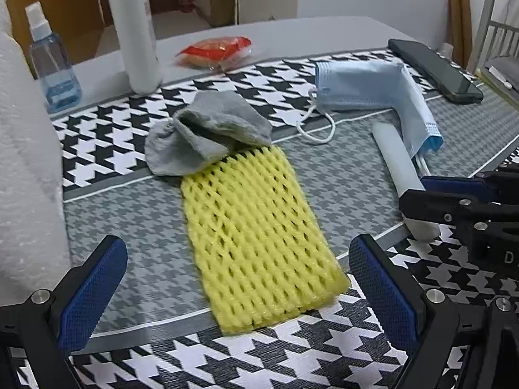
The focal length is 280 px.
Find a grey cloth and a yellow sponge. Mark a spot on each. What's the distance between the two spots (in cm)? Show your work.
Grey cloth: pixel (218, 122), depth ≈ 18.0 cm
Yellow sponge: pixel (266, 262), depth ≈ 13.2 cm
Offset in the image plane ≈ 7.9 cm
Depth offset = 18.0 - 13.2 = 4.8 cm
Straight-line distance = √(offset in the image plane² + depth offset²) = √(7.9² + 4.8²) = 9.2 cm
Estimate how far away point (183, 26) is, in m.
2.74
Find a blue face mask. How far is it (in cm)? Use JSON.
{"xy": [349, 83], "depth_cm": 22.1}
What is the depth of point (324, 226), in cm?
15.9
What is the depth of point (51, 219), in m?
0.14
